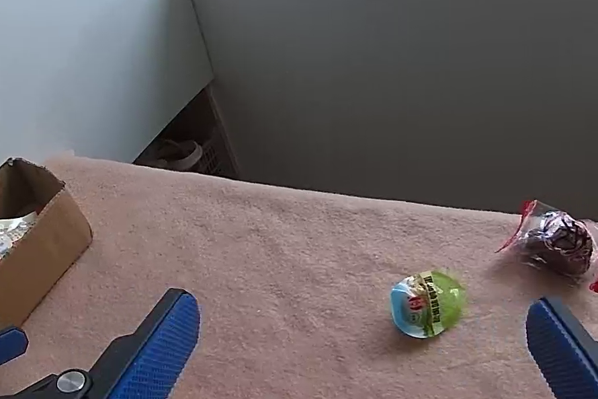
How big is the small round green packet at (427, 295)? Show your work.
Real span ≈ 4.1 cm
Endpoints: (423, 271), (434, 337)
Apparent span = √((434 − 423)² + (337 − 271)²) = 67 px
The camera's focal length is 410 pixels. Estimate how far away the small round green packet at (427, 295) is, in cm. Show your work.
Distance = focal length × real span ÷ apparent span = 410 × 4.1 ÷ 67 = 25.1 cm
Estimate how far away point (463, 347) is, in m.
0.229
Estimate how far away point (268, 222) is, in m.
0.325
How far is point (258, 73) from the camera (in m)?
0.801
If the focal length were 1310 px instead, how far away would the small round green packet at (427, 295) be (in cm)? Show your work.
Distance = focal length × real span ÷ apparent span = 1310 × 4.1 ÷ 67 = 80.2 cm
